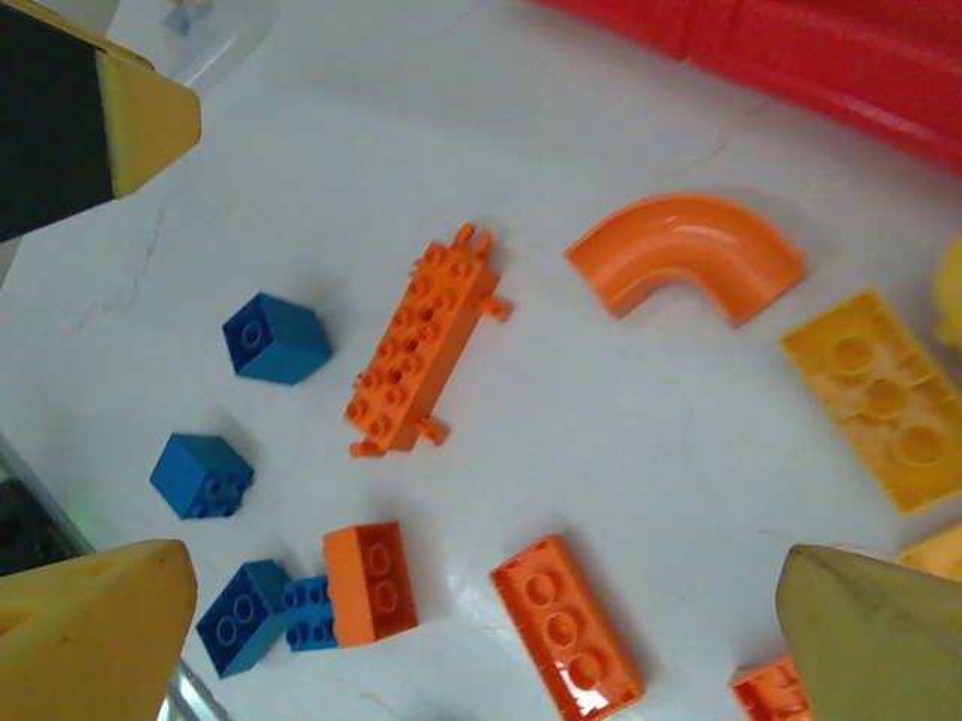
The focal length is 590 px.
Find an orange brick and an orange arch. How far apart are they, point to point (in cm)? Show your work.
Orange brick: pixel (592, 679), depth ~ 21.6 cm
Orange arch: pixel (699, 239), depth ~ 22.2 cm
Offset across the image ~ 16.8 cm
Depth offset = 22.2 - 21.6 = 0.6 cm
Straight-line distance = sqrt(offset across the image**2 + depth offset**2) = sqrt(16.8**2 + 0.6**2) = 16.8 cm
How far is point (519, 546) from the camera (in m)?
0.248
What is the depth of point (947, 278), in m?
0.169
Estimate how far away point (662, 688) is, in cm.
21.2
